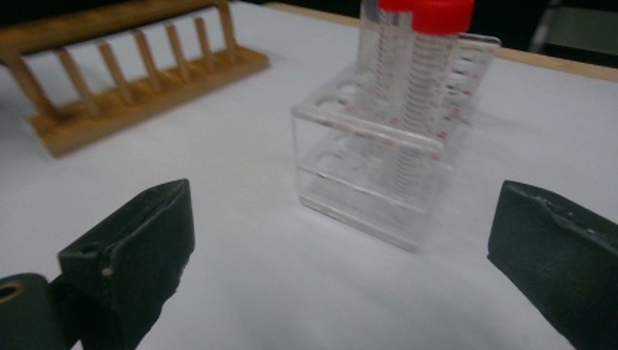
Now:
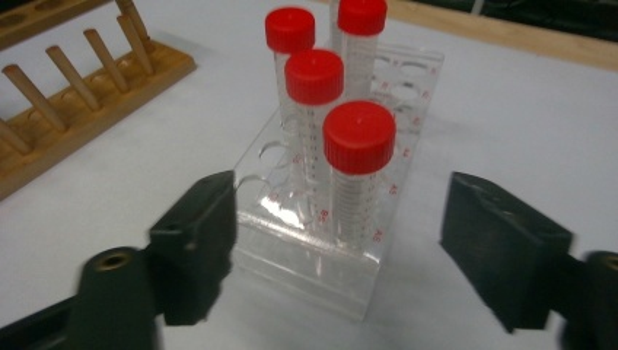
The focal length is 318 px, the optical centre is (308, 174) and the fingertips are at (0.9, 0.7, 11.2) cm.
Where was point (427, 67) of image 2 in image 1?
[483, 51]
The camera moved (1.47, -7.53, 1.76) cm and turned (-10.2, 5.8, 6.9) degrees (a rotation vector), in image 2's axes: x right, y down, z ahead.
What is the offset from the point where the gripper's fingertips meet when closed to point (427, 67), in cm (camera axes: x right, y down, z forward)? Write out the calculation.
In image 1: (483, 51)
Lens distortion: small
Without the rotation = (483, 51) rotated by (10.2, -5.8, -6.9) degrees = (437, -31)
Parallax in y = -31 − 67 = -98 px
Pixels from centre = -31 − 174 = -205 px
Depth = (focal length × move down − pixels from centre × move ahead) ÷ parallax = (318 × (-7.53) − (-205) × 1.76) ÷ (-98) = (-2394.54 − (-360.8)) ÷ (-98) = -2033.74 ÷ (-98) = 20.8 cm
Right of the camera = (x − centre x) × depth ÷ focal length = (427 − 308) × 20.8 ÷ 318 = 7.8 cm
Down from the camera = (y − centre y) × depth ÷ focal length = (67 − 174) × 20.8 ÷ 318 = -7.0 cm
From the fingertips = (right, down, depth) − fingertips = (7.8, -7.0, 20.8) − (0.9, 0.7, 11.2) = (6.9, -7.7, 9.6) cm
Between the fingers? no
